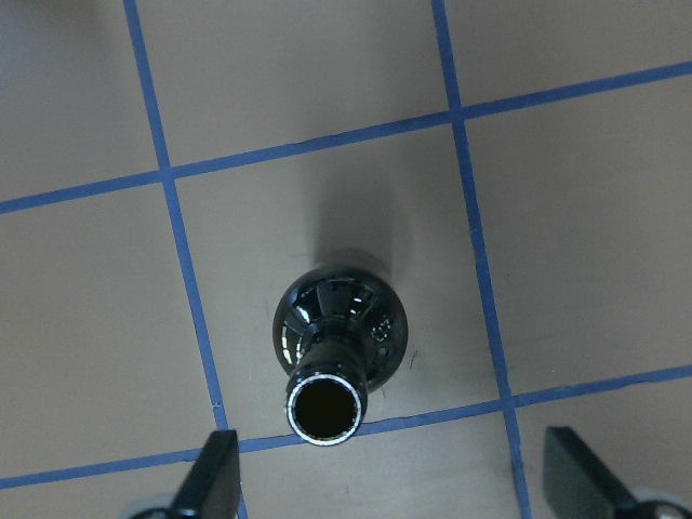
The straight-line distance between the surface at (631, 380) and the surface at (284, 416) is 29.2 cm.
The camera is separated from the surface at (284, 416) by 42.9 cm.
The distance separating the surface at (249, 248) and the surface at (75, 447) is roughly 23.8 cm.
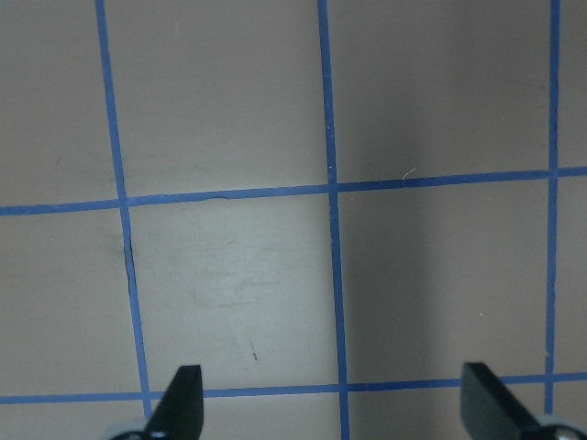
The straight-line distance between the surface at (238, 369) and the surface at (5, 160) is 36.4 cm.
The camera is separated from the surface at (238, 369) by 51.0 cm.
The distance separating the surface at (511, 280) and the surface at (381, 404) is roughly 21.0 cm.
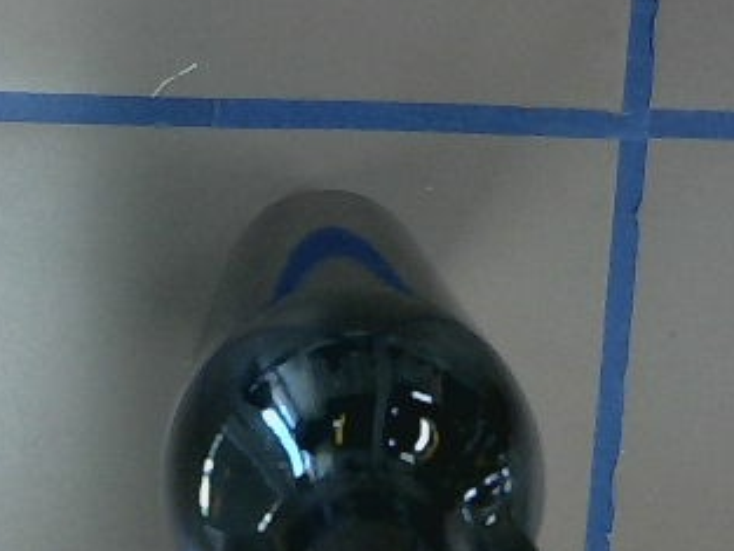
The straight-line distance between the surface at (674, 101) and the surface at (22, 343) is 23.7 cm.
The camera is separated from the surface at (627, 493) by 40.5 cm.
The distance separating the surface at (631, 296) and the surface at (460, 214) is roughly 6.8 cm.
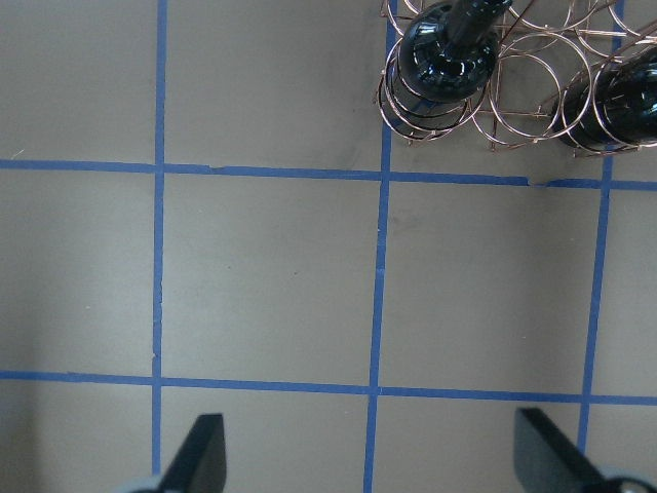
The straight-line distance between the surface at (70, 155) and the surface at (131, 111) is 8.4 cm.
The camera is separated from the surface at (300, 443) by 54.1 cm.
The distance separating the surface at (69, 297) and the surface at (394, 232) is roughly 37.0 cm.
